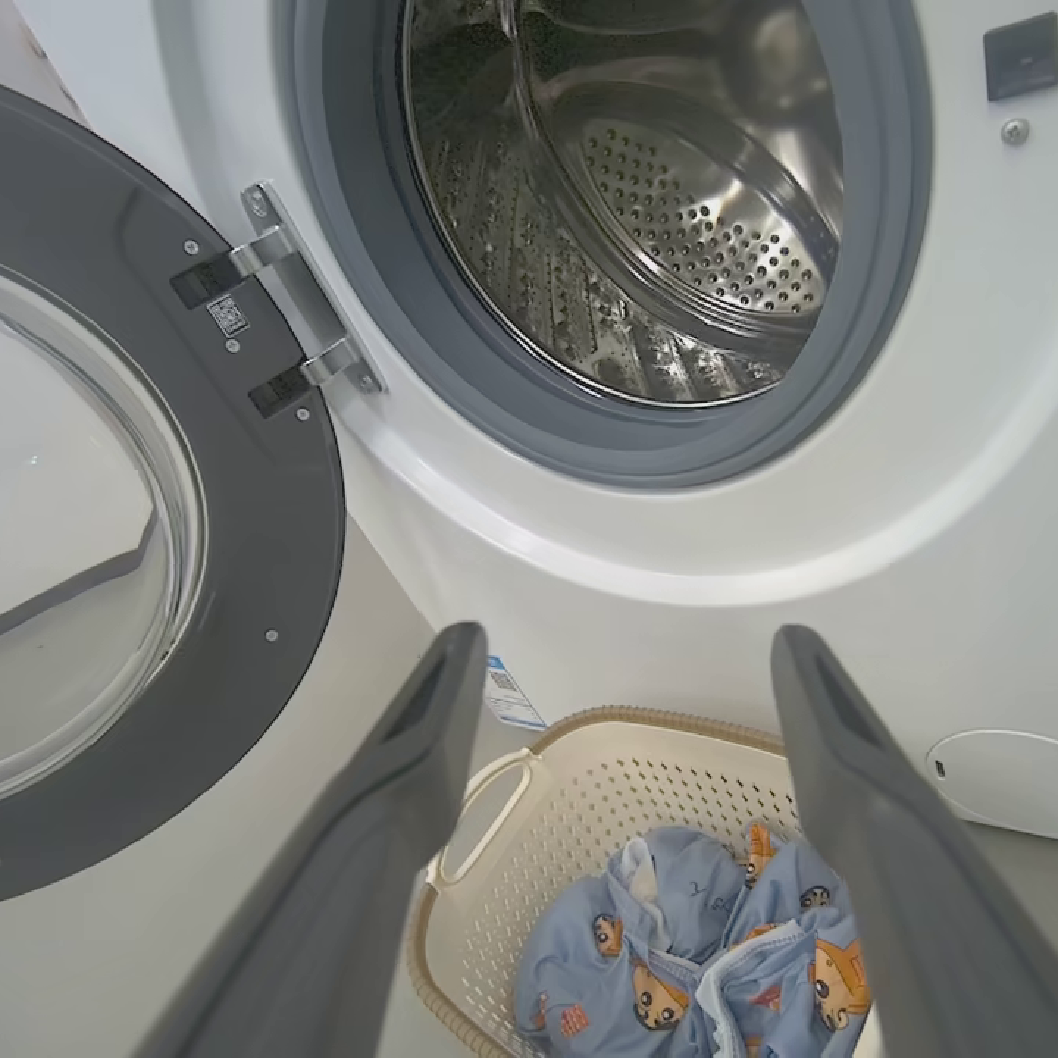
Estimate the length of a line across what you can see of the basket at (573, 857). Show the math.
Physical span ≈ 24.0 cm
Opposite edges: (417, 991), (729, 725)
Span in the image = √((729 − 417)² + (991 − 725)²) = 410 px
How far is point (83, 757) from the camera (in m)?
0.439
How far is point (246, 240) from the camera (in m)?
0.431
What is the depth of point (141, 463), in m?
0.407
